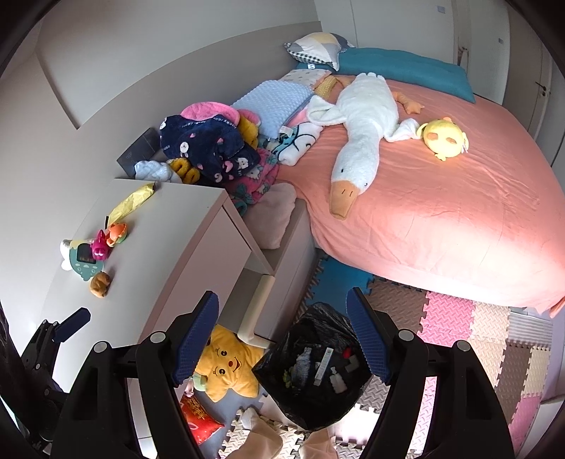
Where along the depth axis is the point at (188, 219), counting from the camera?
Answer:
31.1 centimeters
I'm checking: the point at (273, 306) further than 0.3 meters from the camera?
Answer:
yep
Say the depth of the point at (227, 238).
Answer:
37.2 centimeters
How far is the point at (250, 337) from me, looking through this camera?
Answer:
51.6 centimeters
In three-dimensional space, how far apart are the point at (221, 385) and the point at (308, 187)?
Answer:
83.8 centimeters
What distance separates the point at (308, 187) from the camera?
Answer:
68.5 centimeters
